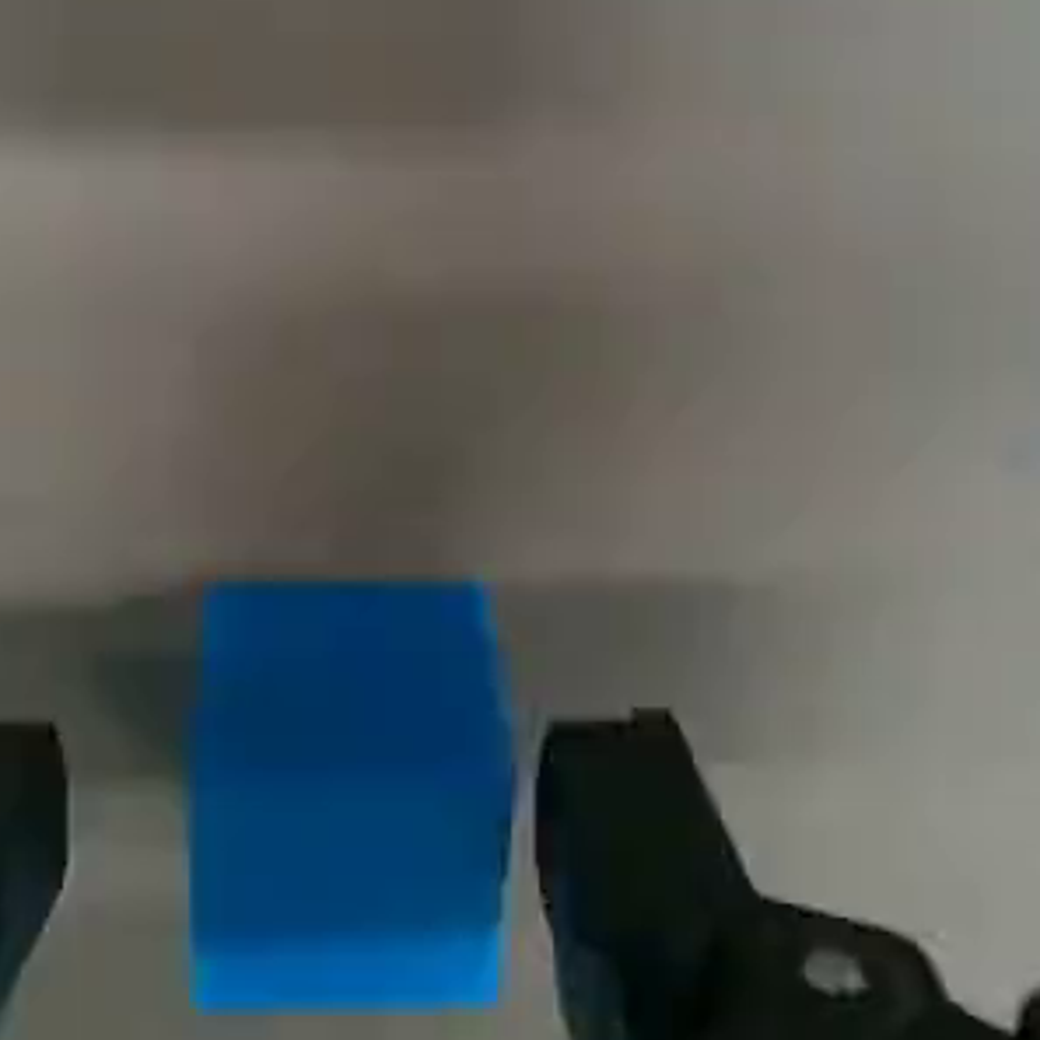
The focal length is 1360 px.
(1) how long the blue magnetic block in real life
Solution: roughly 0.047 meters
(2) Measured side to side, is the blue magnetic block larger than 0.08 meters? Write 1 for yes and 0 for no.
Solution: 0
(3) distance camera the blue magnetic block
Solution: roughly 0.143 meters
